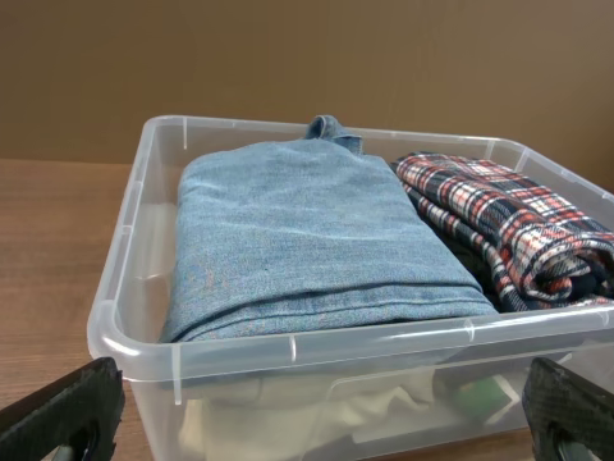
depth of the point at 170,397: 160 mm.
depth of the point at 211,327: 197 mm.
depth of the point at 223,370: 152 mm.
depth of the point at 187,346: 151 mm.
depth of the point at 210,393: 165 mm.
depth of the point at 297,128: 394 mm.
